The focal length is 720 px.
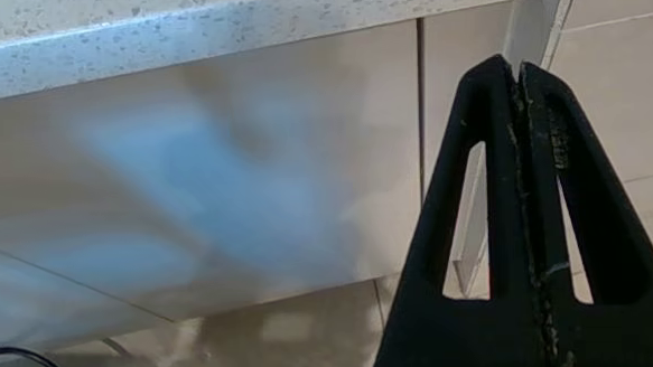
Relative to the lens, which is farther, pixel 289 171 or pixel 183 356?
pixel 183 356

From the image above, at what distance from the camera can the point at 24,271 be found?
2.303 ft

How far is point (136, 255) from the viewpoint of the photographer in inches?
28.08

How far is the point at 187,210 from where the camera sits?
620mm

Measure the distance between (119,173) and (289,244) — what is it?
0.284 meters

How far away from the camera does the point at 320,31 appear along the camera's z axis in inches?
12.53

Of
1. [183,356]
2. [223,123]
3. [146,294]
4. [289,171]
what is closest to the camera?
[223,123]

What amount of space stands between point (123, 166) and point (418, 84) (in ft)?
0.673

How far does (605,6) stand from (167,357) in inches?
35.22

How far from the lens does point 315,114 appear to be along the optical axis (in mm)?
474

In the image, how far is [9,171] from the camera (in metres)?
0.486

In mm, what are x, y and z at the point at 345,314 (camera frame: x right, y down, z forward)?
(32, 184, 1051)

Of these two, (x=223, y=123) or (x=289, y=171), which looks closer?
(x=223, y=123)

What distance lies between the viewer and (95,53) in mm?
311

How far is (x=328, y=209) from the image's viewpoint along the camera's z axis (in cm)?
68.1

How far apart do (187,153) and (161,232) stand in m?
0.176

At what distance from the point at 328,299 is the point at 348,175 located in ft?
1.614

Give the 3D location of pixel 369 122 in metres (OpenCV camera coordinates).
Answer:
(0.031, -0.043, 0.500)

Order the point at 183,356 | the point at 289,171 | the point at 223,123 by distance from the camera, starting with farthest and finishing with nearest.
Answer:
the point at 183,356
the point at 289,171
the point at 223,123

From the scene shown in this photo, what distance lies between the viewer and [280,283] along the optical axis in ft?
3.087

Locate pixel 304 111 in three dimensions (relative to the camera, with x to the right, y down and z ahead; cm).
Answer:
(-1.2, -4.7, 46.7)

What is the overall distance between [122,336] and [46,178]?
2.075 ft
